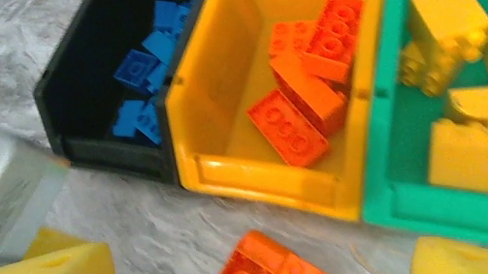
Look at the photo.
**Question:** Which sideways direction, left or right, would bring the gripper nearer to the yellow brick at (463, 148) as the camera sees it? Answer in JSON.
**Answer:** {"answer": "right"}

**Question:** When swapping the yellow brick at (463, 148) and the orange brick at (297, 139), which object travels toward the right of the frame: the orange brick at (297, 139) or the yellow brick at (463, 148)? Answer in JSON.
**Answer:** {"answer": "the orange brick"}

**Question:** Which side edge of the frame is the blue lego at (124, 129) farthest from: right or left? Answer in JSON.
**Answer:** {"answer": "right"}

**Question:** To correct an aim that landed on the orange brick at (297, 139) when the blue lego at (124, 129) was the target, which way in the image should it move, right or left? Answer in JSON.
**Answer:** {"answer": "left"}

